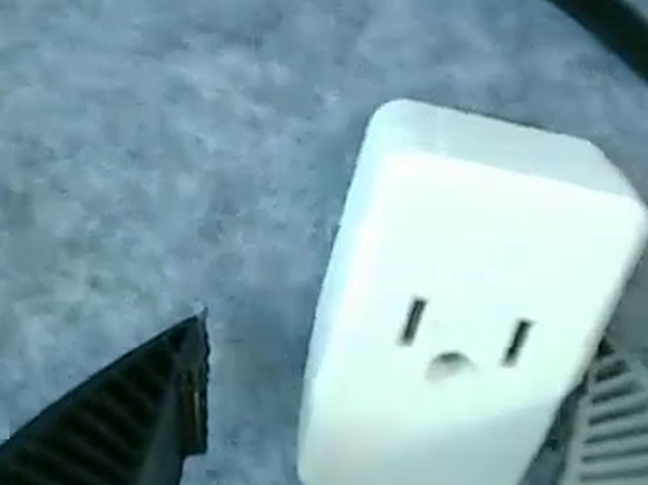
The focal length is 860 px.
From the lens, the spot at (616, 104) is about 10.3 cm away.
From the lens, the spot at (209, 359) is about 12.3 cm away.
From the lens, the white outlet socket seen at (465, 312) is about 9.7 cm away.
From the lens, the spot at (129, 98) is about 10.7 cm away.
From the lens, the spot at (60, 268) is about 11.9 cm away.
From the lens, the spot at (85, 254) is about 11.8 cm away.
